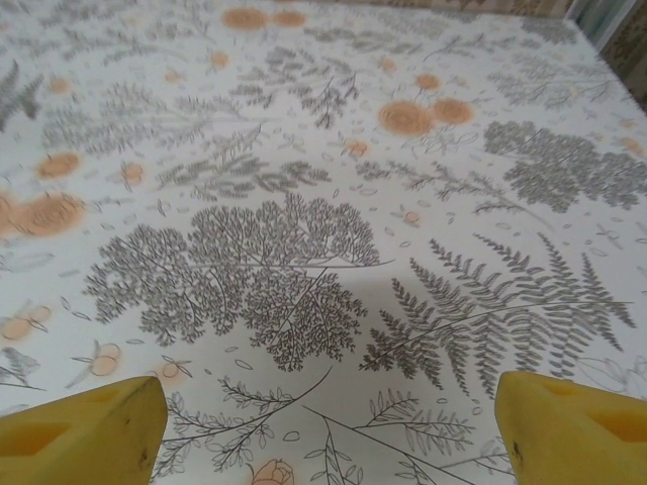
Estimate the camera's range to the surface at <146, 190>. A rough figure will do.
0.24 metres, roughly.

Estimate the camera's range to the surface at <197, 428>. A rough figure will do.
0.17 metres, roughly.

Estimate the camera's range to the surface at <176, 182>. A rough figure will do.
0.24 metres, roughly.

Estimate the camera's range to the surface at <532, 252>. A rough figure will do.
0.24 metres, roughly.

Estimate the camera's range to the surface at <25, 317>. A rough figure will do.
0.19 metres, roughly.

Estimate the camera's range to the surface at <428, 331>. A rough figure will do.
0.20 metres, roughly.

